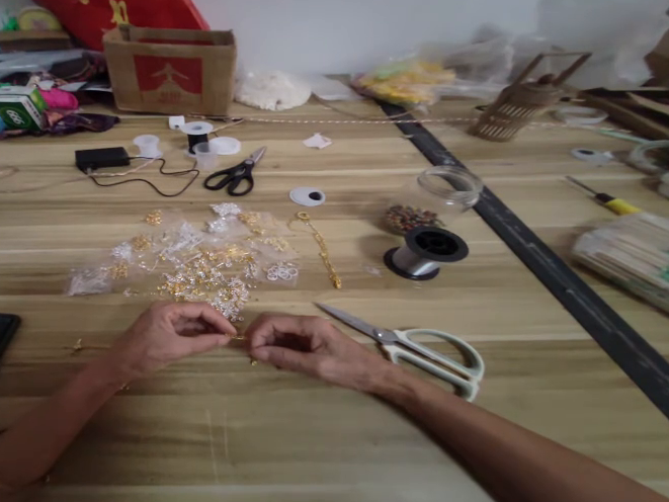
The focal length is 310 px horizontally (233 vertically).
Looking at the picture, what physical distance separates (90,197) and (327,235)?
392 millimetres

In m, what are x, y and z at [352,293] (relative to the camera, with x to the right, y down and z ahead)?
(0.017, 0.069, 0.430)

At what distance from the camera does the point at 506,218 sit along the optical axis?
0.600m

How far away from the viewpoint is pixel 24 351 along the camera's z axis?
261 millimetres

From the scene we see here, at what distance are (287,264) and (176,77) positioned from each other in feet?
1.816

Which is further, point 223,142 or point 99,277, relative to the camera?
point 223,142

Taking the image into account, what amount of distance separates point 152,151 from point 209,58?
0.855ft

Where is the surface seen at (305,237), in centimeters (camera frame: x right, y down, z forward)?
(-4.2, -2.6, 47.1)

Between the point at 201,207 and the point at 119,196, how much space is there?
0.476 ft

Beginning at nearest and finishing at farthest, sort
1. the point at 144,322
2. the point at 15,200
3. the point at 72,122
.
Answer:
1. the point at 144,322
2. the point at 15,200
3. the point at 72,122

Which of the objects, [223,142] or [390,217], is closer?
[390,217]

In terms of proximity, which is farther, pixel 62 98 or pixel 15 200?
pixel 62 98

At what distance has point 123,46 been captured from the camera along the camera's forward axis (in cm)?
44.7

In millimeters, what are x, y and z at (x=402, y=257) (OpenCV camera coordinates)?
(81, 9, 478)

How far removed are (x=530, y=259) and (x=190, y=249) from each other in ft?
1.503

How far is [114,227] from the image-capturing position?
38.8cm

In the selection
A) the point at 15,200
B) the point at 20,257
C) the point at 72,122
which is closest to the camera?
the point at 20,257

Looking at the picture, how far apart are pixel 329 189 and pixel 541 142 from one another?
19.37 inches

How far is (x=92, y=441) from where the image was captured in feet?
0.807

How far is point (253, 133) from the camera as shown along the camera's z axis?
63.0 cm

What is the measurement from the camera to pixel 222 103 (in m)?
0.627

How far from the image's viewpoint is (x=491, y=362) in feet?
1.431

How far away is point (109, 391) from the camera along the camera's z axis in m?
0.225
